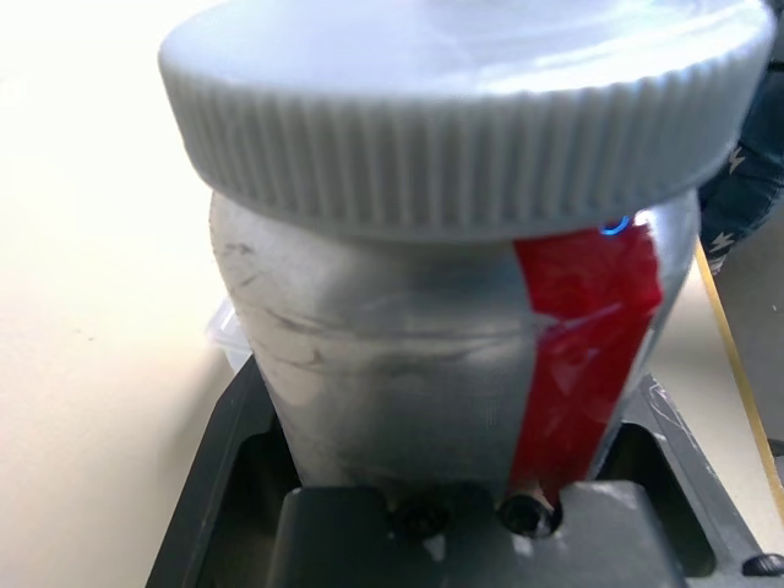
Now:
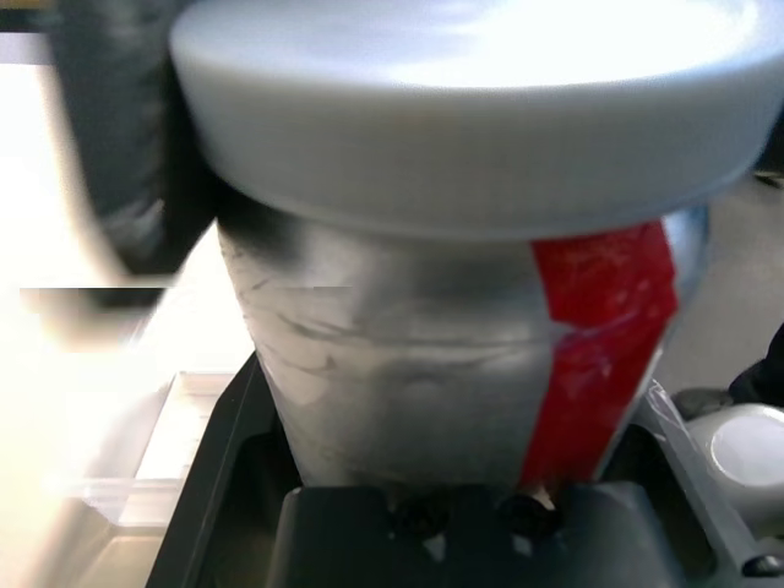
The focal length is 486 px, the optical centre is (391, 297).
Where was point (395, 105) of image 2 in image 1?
moved
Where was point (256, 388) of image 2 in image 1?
on the gripper
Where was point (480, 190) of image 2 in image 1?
moved
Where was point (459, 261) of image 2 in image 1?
moved
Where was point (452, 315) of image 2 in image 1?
moved
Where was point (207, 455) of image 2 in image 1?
on the gripper
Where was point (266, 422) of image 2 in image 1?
on the gripper
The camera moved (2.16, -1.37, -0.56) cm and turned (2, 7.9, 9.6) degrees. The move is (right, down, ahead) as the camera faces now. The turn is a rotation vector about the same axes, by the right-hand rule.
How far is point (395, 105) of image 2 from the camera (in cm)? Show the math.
In image 1: it moved, so can't triangulate
Estimated depth: about 4.3 cm
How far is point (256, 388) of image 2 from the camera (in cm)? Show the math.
In image 1: it moves with the camera, so can't triangulate
Estimated depth: about 9.0 cm
